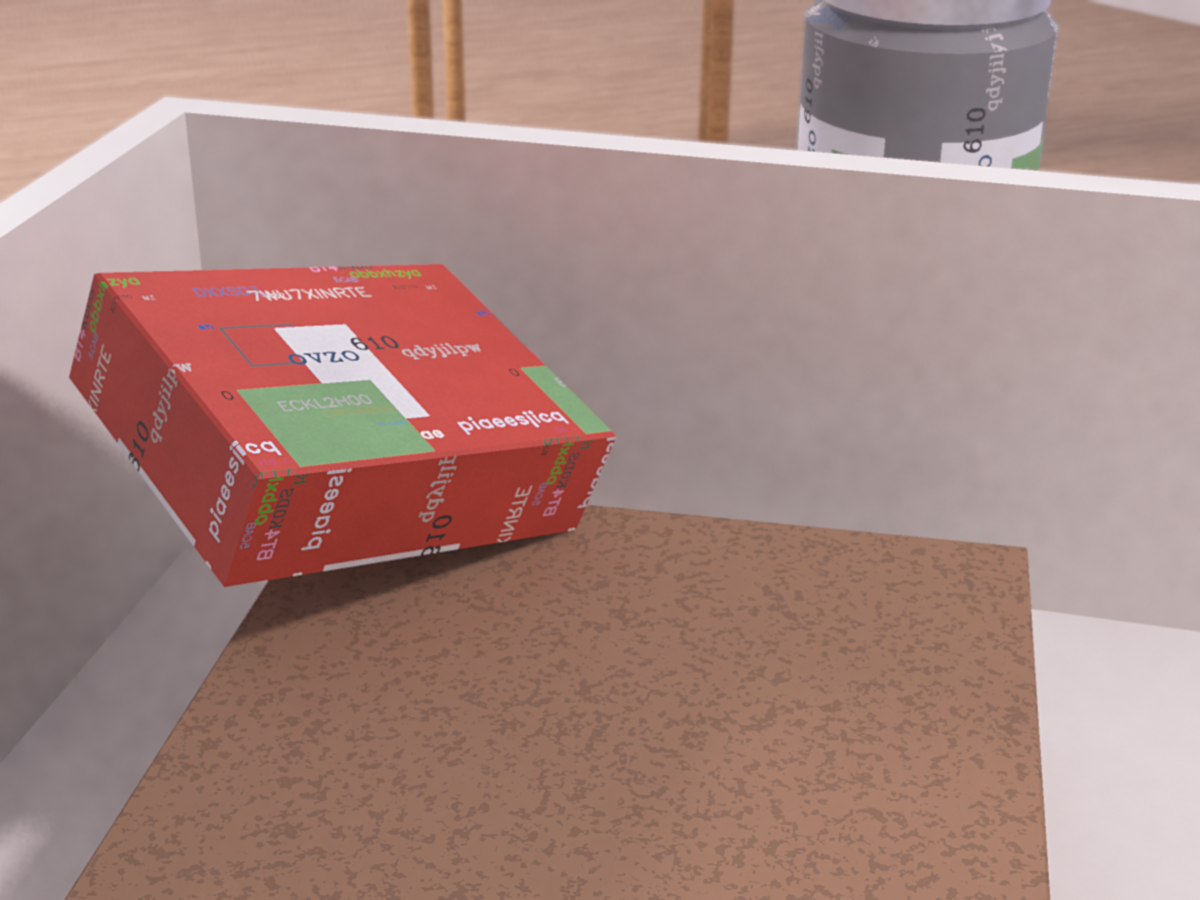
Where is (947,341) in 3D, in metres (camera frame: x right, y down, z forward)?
(0.086, -0.027, 0.439)

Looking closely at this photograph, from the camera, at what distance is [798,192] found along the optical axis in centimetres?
43.1

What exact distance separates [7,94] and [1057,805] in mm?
2957

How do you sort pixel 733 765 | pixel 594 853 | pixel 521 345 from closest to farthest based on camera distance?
pixel 594 853, pixel 733 765, pixel 521 345

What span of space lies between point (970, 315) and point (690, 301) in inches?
2.76

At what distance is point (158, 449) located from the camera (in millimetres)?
356

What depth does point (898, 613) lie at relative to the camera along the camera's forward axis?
0.375 meters

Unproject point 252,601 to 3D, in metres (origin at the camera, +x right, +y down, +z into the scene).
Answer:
(-0.092, 0.040, 0.469)

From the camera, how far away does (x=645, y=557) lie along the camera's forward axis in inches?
15.53

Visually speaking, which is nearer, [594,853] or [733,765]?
[594,853]

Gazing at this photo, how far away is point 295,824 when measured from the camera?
0.314 meters

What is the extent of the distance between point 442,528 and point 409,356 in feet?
0.132

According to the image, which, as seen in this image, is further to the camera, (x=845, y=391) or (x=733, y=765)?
(x=845, y=391)

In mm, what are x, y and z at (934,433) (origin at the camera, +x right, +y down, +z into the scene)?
(86, -4, 452)

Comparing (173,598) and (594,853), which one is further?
(173,598)

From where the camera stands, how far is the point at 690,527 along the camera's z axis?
40.6 centimetres

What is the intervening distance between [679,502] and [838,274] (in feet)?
0.264

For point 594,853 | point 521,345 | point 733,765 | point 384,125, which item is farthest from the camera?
point 384,125

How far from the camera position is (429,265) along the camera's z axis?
0.427 metres

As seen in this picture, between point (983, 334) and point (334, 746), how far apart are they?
19.7cm

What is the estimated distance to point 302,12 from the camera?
3538 millimetres

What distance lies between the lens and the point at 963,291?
0.432 m

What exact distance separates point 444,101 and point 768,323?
2659mm
